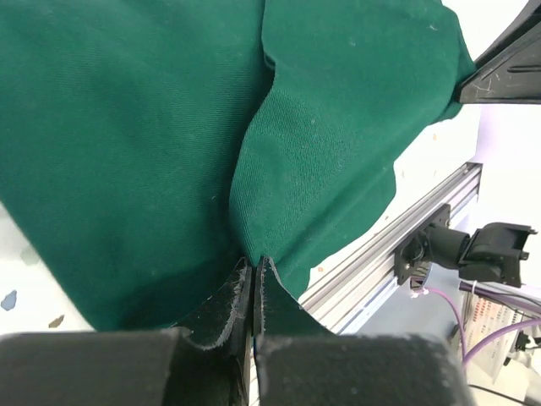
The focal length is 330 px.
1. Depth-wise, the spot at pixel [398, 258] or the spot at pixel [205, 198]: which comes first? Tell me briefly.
Closer: the spot at pixel [205, 198]
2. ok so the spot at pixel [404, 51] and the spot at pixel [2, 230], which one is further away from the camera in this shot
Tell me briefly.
It's the spot at pixel [404, 51].
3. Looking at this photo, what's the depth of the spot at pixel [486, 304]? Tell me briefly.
Roughly 0.887 m.
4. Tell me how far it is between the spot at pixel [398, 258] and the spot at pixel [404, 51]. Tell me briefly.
0.367 m or so.
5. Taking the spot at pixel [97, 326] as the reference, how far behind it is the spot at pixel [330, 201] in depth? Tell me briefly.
Approximately 0.053 m.
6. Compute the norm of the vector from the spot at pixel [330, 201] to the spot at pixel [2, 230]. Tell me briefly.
About 0.167 m apart.
